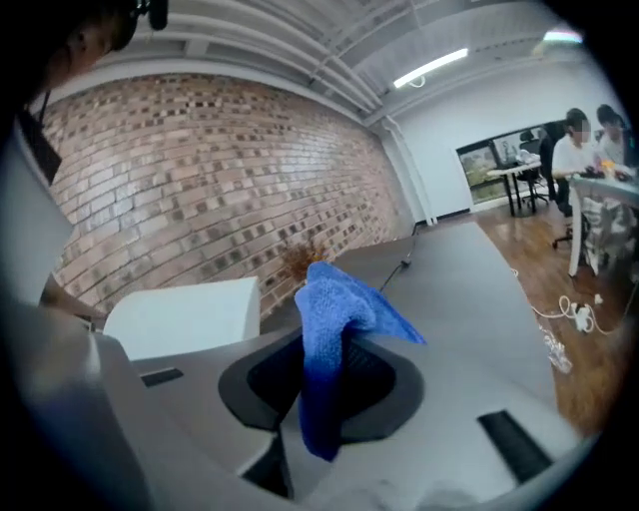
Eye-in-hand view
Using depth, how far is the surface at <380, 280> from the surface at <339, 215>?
0.75 meters
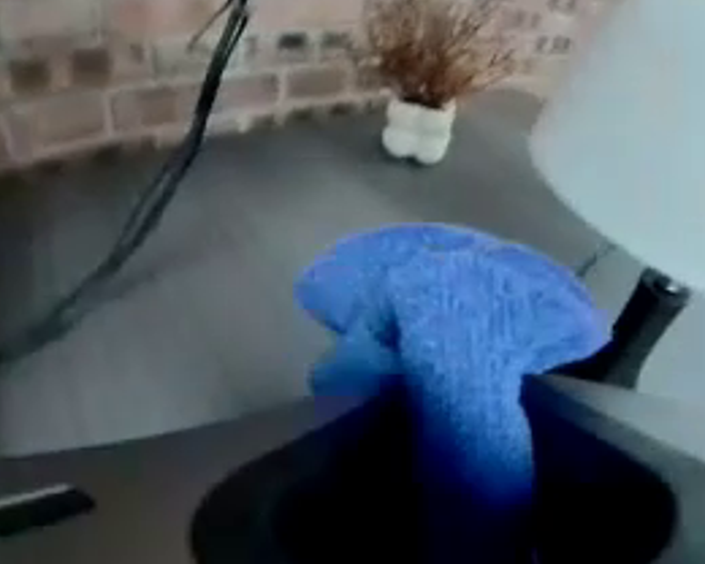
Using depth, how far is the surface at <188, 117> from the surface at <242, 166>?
0.12 meters
